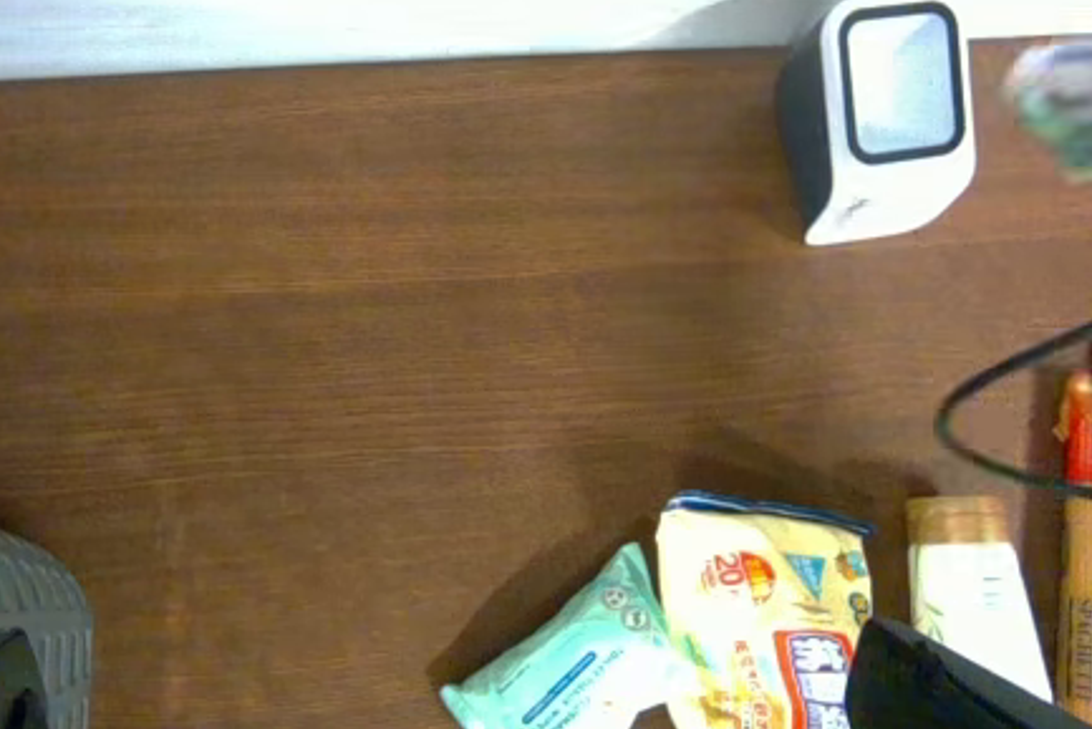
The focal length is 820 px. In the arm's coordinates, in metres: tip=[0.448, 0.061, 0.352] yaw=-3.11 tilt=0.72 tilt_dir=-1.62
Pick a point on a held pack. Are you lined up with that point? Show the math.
Held pack: at (1090, 99)
Going straight down, the gripper lands at: (399, 614)
Offset right in the picture ≈ 0.276 m
Offset up in the picture ≈ 0.209 m
Picture right, in the arm's axes = (cos(yaw), sin(yaw)) = (cos(-3.11), sin(-3.11)) = (-1.000, -0.032)
Picture up, in the arm's axes = (-sin(yaw), cos(yaw)) = (0.032, -1.000)
Move = offset right * picture right + offset up * picture up = 0.276 * (-1.000, -0.032) + 0.209 * (0.032, -1.000) = (-0.269, -0.218) m
New position = tip + move = (0.448, 0.061) + (-0.269, -0.218) = (0.179, -0.157) m
Length of the move = sqrt((-0.269)^2 + (-0.218)^2) = 0.346 m
Lined up (within 0.02 m)? 0.346 >= 0.02, so no
